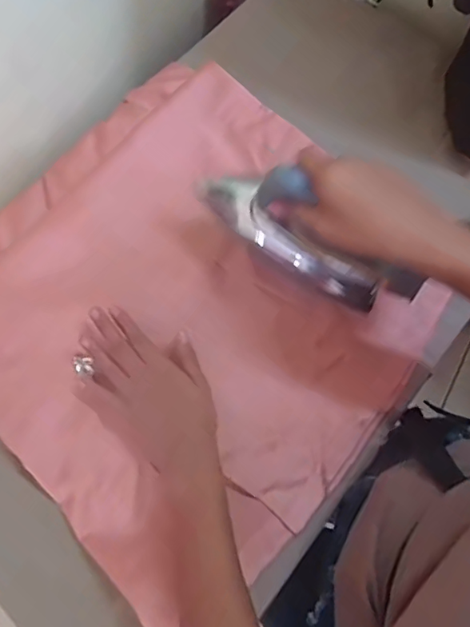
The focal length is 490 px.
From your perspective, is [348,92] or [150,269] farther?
[348,92]

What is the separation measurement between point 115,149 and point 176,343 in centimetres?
25.0

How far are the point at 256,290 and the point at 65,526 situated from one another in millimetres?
299

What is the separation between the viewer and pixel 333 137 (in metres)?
0.639

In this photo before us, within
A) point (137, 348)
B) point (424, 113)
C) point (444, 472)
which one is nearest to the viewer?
point (444, 472)

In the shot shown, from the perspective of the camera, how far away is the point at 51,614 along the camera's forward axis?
49.5cm

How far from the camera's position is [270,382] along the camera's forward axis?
538mm

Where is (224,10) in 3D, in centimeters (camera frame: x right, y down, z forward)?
(-1.6, -51.6, 74.3)

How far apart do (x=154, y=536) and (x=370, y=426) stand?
0.226 metres

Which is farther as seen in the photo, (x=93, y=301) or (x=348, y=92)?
(x=348, y=92)

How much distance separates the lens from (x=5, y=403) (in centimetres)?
50.4

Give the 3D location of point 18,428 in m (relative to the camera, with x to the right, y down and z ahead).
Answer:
(-0.217, 0.108, 0.505)

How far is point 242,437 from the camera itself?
0.526 meters

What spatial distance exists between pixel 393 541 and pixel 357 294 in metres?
0.198

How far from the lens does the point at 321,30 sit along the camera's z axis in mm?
599

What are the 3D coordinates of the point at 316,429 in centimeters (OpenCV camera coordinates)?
(7.8, 10.5, 52.8)

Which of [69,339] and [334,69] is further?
[334,69]

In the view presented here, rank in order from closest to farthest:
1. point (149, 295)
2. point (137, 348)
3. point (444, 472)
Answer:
point (444, 472)
point (137, 348)
point (149, 295)

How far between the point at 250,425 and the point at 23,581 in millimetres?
250

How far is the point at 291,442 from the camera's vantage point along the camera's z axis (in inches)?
20.66

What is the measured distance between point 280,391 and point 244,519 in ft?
0.646

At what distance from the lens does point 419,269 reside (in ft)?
1.262

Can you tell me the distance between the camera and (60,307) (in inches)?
20.40
